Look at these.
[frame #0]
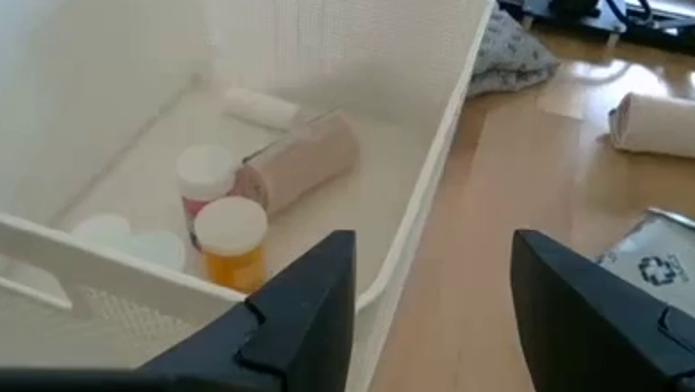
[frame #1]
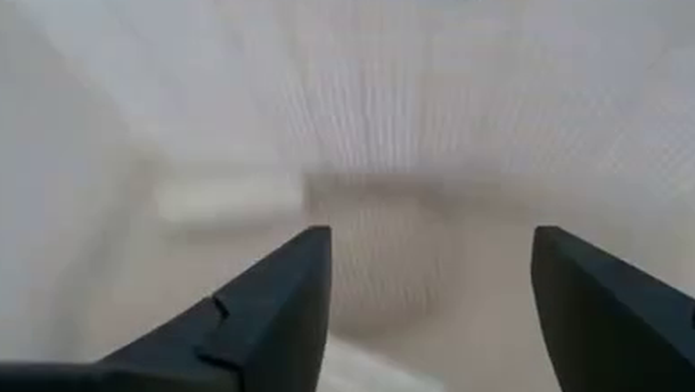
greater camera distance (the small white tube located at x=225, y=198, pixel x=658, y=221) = The small white tube located at x=225, y=198.
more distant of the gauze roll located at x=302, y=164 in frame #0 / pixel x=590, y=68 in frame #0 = Pixel x=590, y=68 in frame #0.
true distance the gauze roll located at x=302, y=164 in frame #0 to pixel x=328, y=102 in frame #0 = 120 millimeters.
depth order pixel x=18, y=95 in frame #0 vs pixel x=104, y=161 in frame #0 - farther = Pixel x=104, y=161 in frame #0.
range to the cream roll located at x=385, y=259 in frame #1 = 295 millimeters.
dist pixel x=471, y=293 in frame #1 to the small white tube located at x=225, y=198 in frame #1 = 137 millimeters.
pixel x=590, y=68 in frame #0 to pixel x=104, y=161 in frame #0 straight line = 527 millimeters.
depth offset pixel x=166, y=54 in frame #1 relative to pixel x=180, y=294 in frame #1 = -76 millimeters.
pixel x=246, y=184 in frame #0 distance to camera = 438 millimeters.
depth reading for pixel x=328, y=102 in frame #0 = 558 millimeters.
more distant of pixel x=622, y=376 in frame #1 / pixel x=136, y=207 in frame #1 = Pixel x=136, y=207 in frame #1.
